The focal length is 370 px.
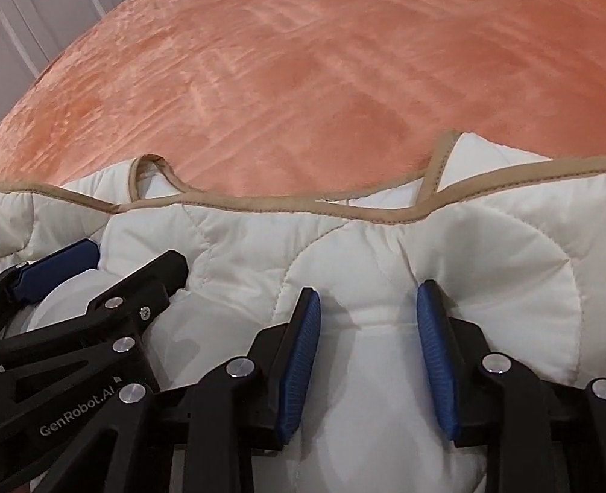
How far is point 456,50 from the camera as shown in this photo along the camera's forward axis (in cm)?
19.8

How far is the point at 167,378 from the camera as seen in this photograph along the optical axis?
0.119 metres

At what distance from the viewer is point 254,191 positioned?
0.185 metres

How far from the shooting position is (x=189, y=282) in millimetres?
155

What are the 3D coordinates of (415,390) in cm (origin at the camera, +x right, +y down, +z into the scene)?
(3.1, 4.3, 10.1)

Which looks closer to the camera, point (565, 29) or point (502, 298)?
point (502, 298)

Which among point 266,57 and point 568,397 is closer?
point 568,397

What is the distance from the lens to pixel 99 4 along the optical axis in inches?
45.14

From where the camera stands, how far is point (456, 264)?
0.111 m

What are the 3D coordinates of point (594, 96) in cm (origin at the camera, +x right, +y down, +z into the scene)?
(15.7, -7.9, 14.4)

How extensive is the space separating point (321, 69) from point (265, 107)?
0.047 m

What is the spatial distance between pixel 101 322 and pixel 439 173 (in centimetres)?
13.1

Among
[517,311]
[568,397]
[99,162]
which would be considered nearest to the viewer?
[568,397]

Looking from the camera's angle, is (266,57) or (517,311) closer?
(517,311)

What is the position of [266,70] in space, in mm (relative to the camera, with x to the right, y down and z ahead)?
(-31, -127, 250)

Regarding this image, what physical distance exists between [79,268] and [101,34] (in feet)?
1.957

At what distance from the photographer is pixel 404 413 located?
9.7cm

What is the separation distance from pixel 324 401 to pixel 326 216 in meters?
0.069

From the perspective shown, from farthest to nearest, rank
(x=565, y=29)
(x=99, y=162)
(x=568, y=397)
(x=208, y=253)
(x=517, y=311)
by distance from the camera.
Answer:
(x=99, y=162) → (x=565, y=29) → (x=208, y=253) → (x=517, y=311) → (x=568, y=397)

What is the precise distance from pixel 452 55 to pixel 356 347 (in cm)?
18.6

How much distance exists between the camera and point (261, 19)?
1.035ft

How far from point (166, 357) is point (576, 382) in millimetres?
133

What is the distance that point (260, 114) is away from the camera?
0.720 ft
